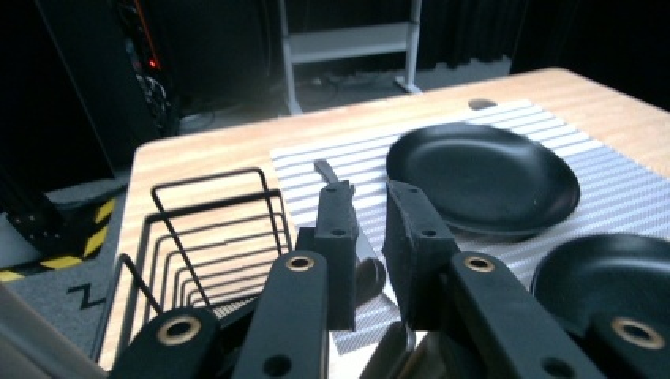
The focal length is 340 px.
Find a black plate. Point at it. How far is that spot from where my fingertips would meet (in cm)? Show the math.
Where the fingertips would meet: at (365, 213), depth ≈ 11.4 cm
Black plate: at (482, 172), depth ≈ 42.0 cm
Forward = object depth - fingertip depth = 42.0 - 11.4 = 30.6 cm
Right of the fingertips ≈ 17.0 cm
Down from the fingertips ≈ -2.9 cm
Distance = sqrt(forward^2 + right^2 + down^2) = sqrt(30.6^2 + 17.0^2 + (-2.9)^2) = 35.1 cm
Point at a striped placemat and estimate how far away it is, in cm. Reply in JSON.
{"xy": [617, 166], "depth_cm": 43.8}
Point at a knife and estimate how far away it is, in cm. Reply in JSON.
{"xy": [326, 169], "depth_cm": 44.0}
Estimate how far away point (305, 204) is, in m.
0.397
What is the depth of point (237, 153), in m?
0.482
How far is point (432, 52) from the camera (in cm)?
231.2
